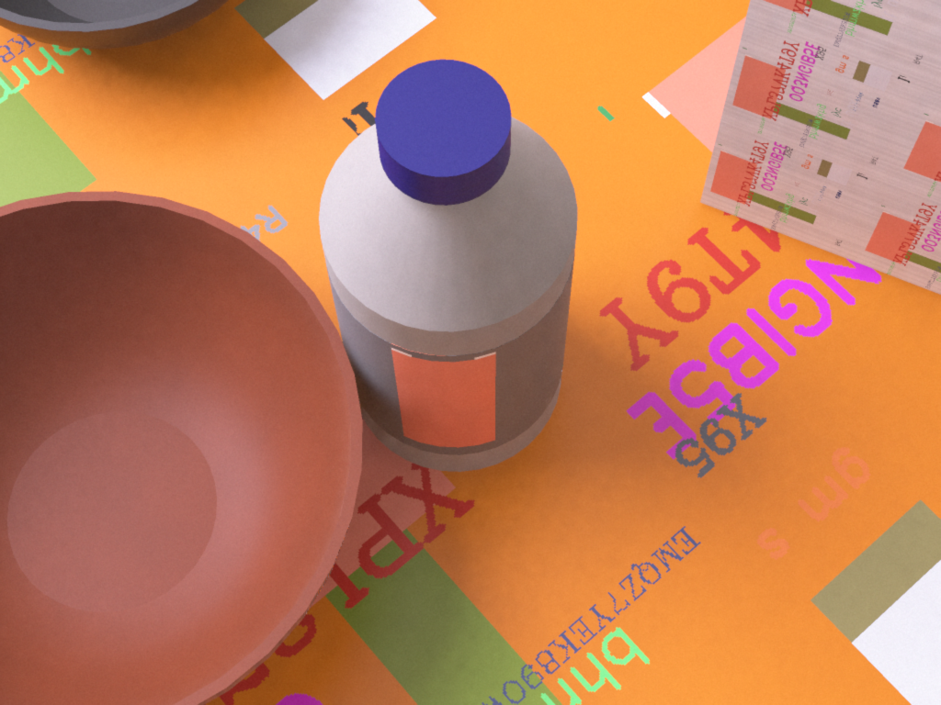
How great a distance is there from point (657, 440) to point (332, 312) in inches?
4.22

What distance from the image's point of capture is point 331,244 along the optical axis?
39.0cm

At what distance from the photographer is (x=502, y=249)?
375mm

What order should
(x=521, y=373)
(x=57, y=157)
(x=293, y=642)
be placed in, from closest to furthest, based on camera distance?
(x=521, y=373) < (x=293, y=642) < (x=57, y=157)

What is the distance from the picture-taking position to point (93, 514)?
1.544ft

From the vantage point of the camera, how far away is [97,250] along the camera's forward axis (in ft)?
1.537

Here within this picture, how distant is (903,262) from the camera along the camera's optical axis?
491mm

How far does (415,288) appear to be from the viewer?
378mm

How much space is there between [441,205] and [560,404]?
0.455 feet

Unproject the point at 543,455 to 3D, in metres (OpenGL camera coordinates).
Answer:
(0.022, -0.031, -0.480)

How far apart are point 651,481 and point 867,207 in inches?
4.02

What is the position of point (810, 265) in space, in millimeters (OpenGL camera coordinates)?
(106, 27, -504)

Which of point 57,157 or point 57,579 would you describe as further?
point 57,157

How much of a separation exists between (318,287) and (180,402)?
0.056 metres

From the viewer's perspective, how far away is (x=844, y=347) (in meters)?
0.493

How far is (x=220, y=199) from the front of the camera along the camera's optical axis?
51.5cm

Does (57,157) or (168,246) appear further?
(57,157)
